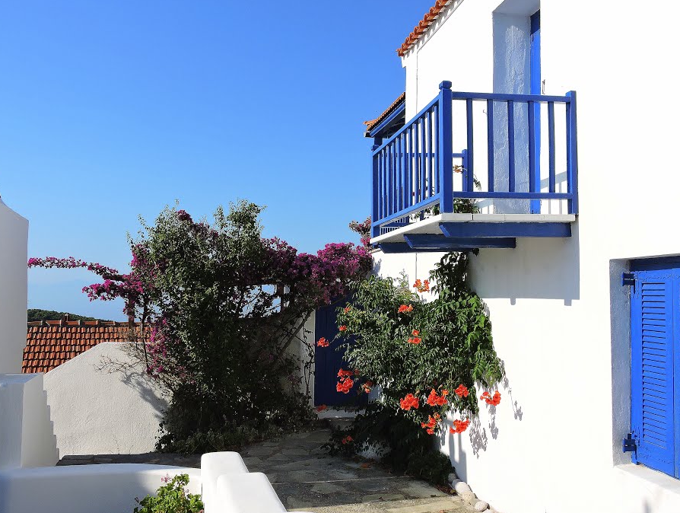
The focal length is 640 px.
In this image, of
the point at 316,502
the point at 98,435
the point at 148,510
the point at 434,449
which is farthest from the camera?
the point at 98,435

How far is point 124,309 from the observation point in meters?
9.78

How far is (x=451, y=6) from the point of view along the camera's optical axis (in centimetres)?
785

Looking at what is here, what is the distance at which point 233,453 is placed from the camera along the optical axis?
5319 millimetres

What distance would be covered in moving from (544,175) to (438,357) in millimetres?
2122

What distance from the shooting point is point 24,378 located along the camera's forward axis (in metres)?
6.04

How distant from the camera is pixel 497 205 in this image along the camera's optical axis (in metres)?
6.45

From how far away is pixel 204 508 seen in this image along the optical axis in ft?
16.6

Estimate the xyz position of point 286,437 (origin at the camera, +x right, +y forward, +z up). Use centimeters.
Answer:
(-83, 981, -279)

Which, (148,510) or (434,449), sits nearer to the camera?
(148,510)

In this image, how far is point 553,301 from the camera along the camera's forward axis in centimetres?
532

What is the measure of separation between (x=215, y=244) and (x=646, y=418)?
6695mm

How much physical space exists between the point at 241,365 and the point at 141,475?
436 cm

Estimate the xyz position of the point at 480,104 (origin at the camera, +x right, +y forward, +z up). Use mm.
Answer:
(1606, 7283, 1737)

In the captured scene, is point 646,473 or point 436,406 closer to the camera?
point 646,473

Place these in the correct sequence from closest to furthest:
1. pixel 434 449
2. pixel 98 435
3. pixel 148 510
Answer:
pixel 148 510
pixel 434 449
pixel 98 435

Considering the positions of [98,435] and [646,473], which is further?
[98,435]

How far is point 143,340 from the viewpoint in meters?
9.92

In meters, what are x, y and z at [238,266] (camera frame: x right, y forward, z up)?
(-1.54, 9.61, -0.14)

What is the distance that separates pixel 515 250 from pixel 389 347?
1926mm

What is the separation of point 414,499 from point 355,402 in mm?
5008

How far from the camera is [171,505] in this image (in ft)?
17.1

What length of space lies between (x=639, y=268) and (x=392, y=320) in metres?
3.35
